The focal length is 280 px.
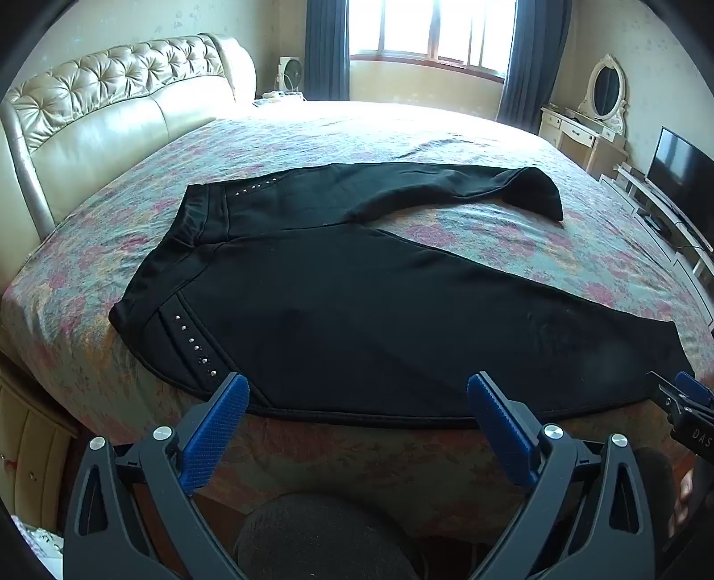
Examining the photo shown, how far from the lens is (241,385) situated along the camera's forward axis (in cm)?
10.5

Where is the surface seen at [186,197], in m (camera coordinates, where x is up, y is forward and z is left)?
(0.181, 0.395, 0.304)

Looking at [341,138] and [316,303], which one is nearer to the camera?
[316,303]

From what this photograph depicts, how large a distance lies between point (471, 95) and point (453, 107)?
0.277 meters

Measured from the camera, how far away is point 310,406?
7.51 inches

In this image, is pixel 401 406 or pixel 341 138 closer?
pixel 401 406

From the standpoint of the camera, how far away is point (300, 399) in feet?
0.636

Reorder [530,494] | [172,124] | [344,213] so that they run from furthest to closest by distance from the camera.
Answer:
1. [172,124]
2. [344,213]
3. [530,494]

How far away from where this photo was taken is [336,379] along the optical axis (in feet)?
0.678

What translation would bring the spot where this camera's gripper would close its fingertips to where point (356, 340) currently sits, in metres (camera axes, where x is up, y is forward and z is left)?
(0.000, 0.101, 0.001)

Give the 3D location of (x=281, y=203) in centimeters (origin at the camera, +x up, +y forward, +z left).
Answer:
(14.6, 39.0, 11.6)

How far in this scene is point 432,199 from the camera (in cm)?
41.4

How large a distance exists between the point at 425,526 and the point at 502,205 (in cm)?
51.9

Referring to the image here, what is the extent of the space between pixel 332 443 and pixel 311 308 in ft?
0.399

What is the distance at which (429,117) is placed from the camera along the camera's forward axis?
3.413ft

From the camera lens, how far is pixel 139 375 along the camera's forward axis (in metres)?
0.203

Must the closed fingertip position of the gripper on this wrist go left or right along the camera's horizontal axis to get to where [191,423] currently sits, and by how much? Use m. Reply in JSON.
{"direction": "left", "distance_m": 0.054}

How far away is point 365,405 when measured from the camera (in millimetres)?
194

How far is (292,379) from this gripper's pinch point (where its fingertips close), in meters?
0.093

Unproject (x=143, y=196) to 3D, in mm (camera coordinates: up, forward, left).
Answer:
(242, 465, 504)

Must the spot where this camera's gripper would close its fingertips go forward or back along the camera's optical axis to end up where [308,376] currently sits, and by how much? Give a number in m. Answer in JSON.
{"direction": "forward", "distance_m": 0.076}

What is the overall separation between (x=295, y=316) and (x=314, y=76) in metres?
3.026

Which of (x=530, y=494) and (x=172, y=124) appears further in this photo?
(x=172, y=124)

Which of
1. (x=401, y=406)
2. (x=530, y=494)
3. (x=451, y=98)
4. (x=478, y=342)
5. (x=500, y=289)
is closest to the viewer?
(x=530, y=494)

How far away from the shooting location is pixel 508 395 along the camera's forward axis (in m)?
0.199

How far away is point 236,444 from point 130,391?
134 millimetres

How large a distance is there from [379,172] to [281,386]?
1.420 ft
